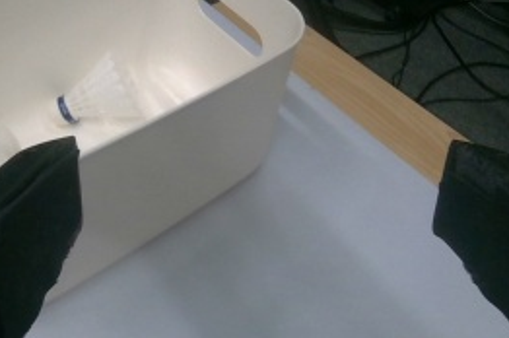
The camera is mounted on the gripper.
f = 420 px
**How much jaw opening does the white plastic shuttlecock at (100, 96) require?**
6 centimeters

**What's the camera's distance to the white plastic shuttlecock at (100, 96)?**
41 centimeters

